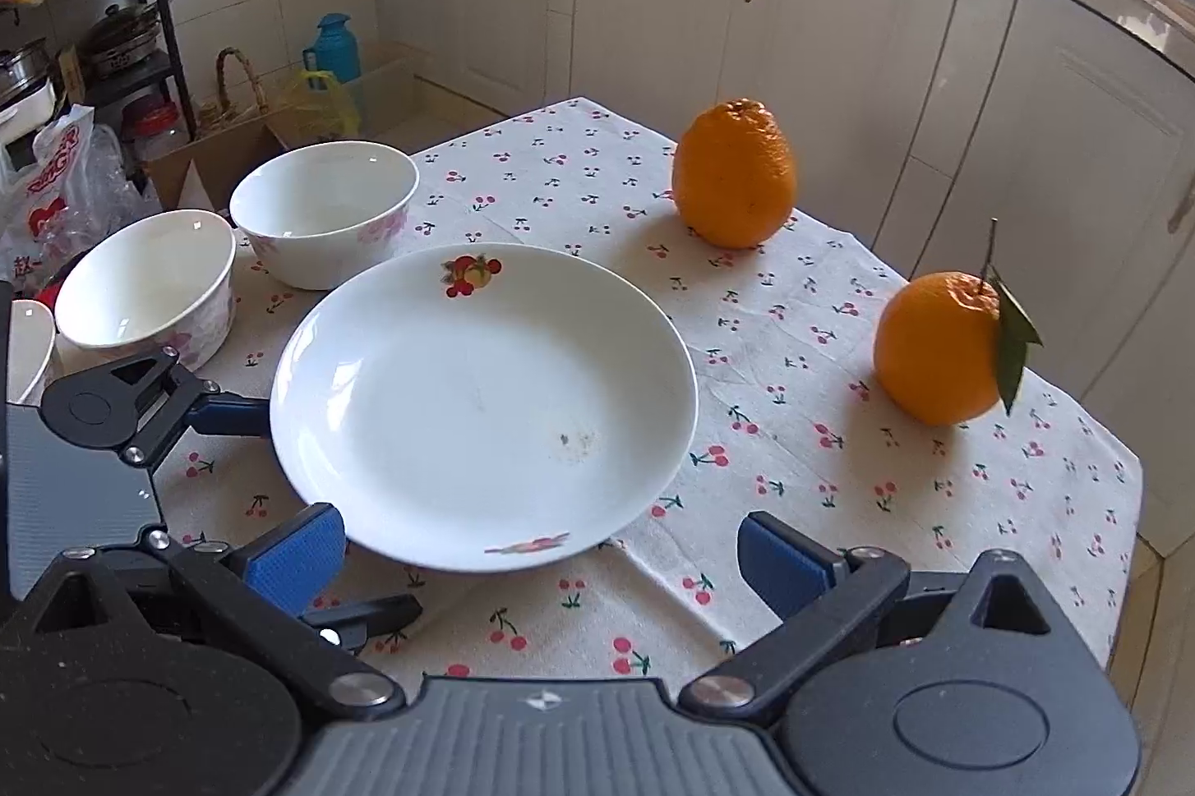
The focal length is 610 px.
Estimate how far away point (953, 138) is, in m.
0.73
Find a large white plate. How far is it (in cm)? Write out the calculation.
Position in the image: (497, 425)
Edge pixels: (271, 407), (696, 407)
Apparent size = 696 - 271 = 425 px
Real size ≈ 17.9 cm
Depth = focal length · real size / apparent size = 610 · 17.9 / 425 = 25.7 cm
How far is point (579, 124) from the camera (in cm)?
48.9
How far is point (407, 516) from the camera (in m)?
0.24
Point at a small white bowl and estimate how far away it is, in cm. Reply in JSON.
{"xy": [31, 351], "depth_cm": 25.3}
